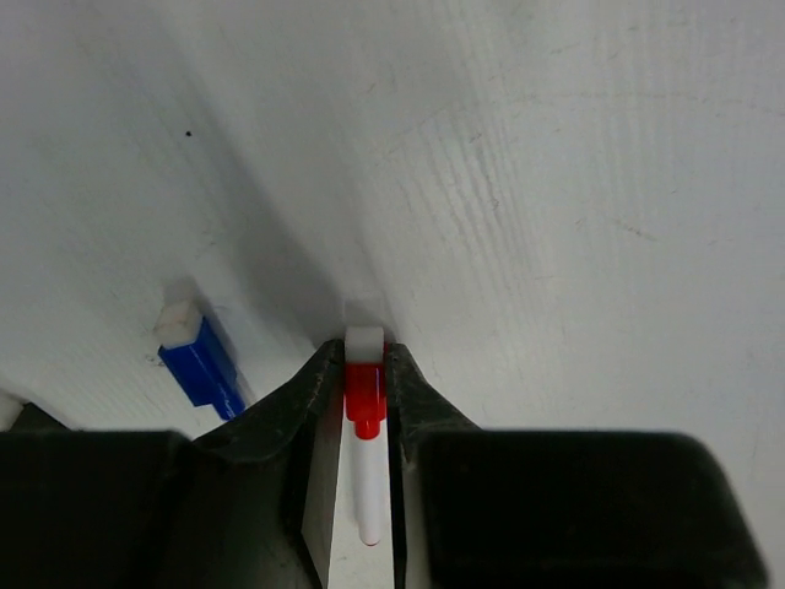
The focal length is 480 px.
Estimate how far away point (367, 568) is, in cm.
22.7
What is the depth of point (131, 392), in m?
0.152
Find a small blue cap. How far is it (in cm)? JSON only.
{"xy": [200, 365], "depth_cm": 13.2}
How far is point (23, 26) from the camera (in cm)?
9.5
